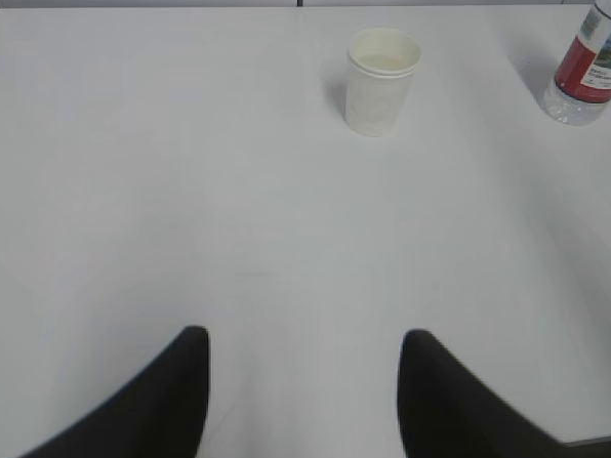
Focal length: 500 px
(1) Give me the direct distance from the surface at x=129, y=156 to the surface at x=63, y=39. Use a full sentence.
Solution: The surface at x=129, y=156 and the surface at x=63, y=39 sit about 0.224 m from each other.
(2) Taking 0.2 m as the threshold, is the surface at x=203, y=276 beyond it from the camera? Yes or no?
Solution: yes
(3) Depth order question: does the surface at x=81, y=307 come after the surface at x=373, y=5 going away from the camera? Yes or no?
Solution: no
(4) depth from camera for the surface at x=471, y=290
Use a full sentence.
Solution: The camera is separated from the surface at x=471, y=290 by 0.409 m.
(5) Which has the lower depth value, the surface at x=129, y=156 or the surface at x=262, y=262? Use a full sentence.
Solution: Measured from the camera, the closer of the surface at x=129, y=156 and the surface at x=262, y=262 is the surface at x=262, y=262.
(6) Give the depth of the surface at x=63, y=39 relative to the camera. Use a full sentence.
Solution: The surface at x=63, y=39 is at a depth of 0.591 m.
(7) Any idea how far the surface at x=81, y=307 is from the surface at x=471, y=290? Use a full sentence.
Solution: The Euclidean distance from the surface at x=81, y=307 to the surface at x=471, y=290 measures 0.302 m.
